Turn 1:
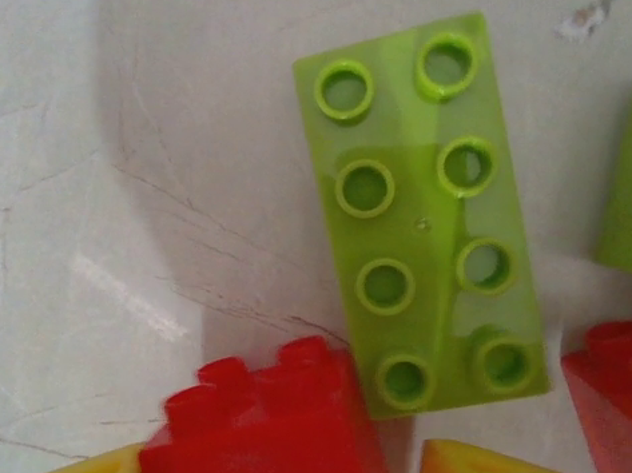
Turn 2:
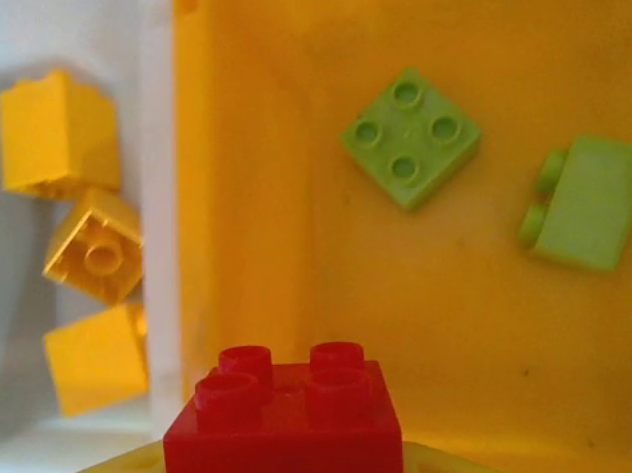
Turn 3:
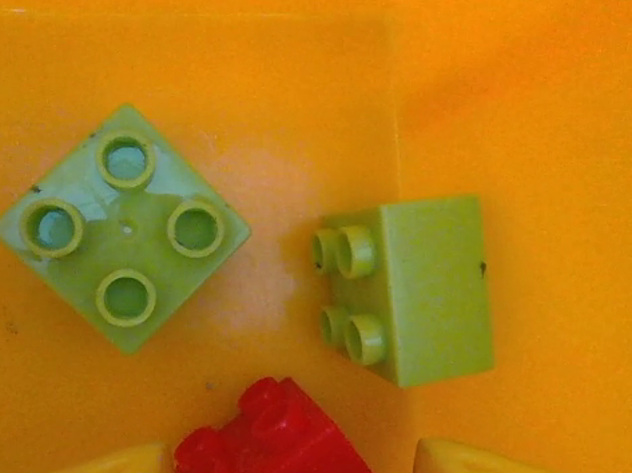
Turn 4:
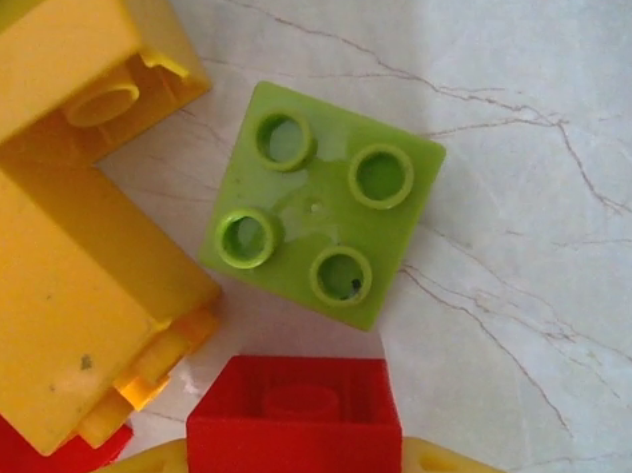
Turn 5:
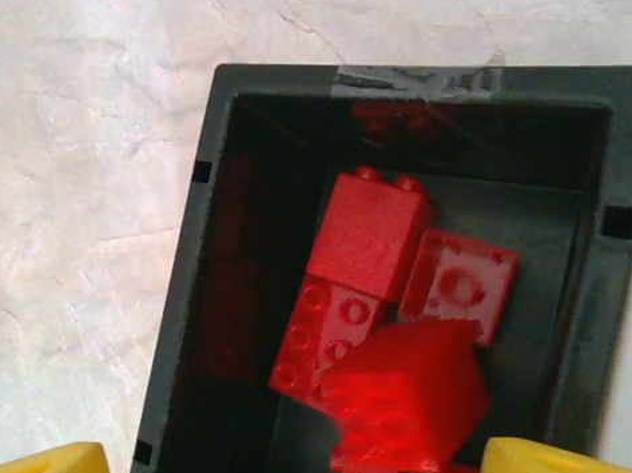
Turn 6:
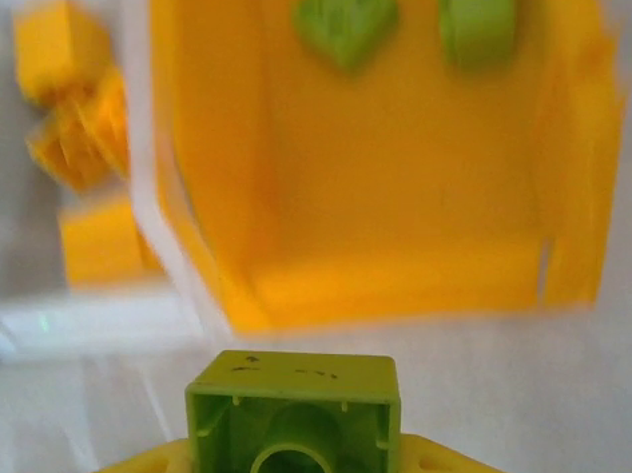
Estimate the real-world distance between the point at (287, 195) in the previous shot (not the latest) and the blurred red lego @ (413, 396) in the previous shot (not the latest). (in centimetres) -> 8.8 cm
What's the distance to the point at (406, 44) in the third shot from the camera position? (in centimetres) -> 12.0 cm
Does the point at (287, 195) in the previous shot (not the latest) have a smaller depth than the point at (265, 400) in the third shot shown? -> No
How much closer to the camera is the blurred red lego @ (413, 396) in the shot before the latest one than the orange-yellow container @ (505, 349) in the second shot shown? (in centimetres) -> 2.5 cm
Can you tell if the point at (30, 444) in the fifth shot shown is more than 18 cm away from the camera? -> Yes
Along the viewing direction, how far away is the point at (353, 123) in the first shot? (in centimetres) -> 8.6 cm
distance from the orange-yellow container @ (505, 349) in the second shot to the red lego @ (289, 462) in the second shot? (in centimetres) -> 12.5 cm
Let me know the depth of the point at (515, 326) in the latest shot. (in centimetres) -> 19.5 cm
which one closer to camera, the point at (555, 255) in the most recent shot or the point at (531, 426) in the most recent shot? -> The point at (555, 255) in the most recent shot
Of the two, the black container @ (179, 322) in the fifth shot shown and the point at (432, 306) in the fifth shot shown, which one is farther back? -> The point at (432, 306) in the fifth shot shown
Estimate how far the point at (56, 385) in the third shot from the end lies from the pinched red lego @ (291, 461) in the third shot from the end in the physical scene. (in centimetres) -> 3.9 cm
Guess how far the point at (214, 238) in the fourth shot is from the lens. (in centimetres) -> 8.6 cm
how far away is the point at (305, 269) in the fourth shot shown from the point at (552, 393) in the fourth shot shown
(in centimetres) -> 5.5 cm
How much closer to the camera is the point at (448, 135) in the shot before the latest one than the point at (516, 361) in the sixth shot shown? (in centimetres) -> 2.9 cm
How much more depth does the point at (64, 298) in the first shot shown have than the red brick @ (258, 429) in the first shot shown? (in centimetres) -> 3.0 cm
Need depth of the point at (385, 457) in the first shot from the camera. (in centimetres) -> 10.0 cm
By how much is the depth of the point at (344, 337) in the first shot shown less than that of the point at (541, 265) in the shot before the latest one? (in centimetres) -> 9.0 cm
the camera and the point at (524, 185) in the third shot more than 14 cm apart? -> No
